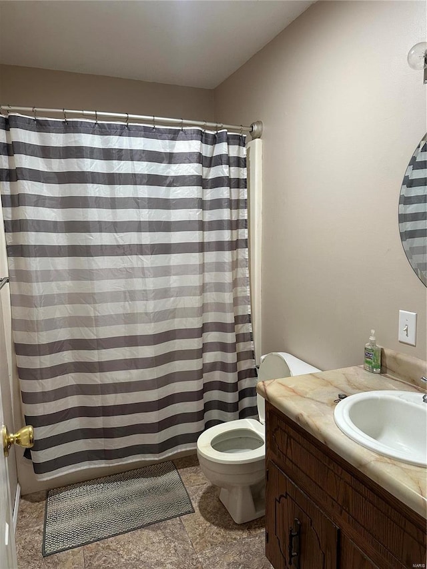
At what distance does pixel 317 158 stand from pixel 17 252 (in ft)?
5.19

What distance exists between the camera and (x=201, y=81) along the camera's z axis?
9.07ft

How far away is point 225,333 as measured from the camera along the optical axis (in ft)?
7.98

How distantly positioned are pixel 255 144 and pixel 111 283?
1.19 metres

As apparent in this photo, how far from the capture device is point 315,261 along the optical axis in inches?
75.9

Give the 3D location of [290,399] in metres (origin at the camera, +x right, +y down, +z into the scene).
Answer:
(0.27, 0.40, 1.35)

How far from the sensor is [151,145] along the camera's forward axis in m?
2.18

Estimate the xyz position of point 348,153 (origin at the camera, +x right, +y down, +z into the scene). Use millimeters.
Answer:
(580, -564, 1680)

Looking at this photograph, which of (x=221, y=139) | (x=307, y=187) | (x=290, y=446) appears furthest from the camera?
(x=221, y=139)

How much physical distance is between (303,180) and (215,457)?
1.42 m

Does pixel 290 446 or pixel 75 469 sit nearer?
pixel 290 446

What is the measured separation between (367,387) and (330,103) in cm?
124

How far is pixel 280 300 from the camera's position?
2.26 m

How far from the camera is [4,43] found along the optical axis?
2.16m

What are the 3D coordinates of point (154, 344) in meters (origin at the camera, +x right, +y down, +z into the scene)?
(-0.35, 0.35, 2.31)

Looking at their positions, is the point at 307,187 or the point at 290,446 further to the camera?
the point at 307,187

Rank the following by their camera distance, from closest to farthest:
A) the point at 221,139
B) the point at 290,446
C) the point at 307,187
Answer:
the point at 290,446 < the point at 307,187 < the point at 221,139

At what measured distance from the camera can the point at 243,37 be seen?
213 centimetres

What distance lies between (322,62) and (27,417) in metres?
2.32

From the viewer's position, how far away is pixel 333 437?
1097mm

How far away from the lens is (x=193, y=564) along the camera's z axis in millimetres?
1736

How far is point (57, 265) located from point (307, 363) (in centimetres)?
142
